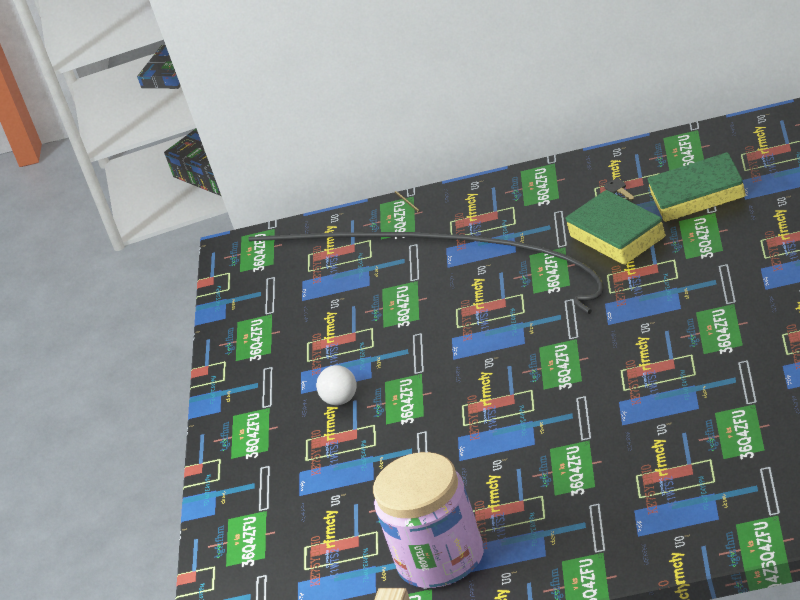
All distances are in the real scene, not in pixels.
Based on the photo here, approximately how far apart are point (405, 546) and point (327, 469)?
0.24 m

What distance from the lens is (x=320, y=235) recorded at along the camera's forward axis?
3122mm

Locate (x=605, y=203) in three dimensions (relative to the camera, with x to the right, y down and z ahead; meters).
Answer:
(0.230, -0.108, 2.980)

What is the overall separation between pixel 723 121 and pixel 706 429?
1.799 ft

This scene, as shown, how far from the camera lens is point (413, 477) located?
2561 millimetres

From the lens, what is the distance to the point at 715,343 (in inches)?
109.30

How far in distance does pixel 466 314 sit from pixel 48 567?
1138mm

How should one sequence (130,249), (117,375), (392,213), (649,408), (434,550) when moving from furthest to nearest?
(130,249)
(117,375)
(392,213)
(649,408)
(434,550)

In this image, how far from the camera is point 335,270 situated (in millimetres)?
3065

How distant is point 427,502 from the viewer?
2.53 m

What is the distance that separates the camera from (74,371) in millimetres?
4209

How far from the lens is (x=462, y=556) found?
2571 millimetres

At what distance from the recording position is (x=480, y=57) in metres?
3.32

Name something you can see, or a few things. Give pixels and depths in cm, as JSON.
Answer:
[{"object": "sponge", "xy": [615, 227], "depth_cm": 293.9}, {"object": "ball", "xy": [336, 385], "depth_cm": 283.3}]

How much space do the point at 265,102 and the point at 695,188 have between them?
2.121ft

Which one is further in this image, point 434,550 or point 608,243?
point 608,243

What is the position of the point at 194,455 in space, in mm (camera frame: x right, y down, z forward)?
(-221, 167, 2858)
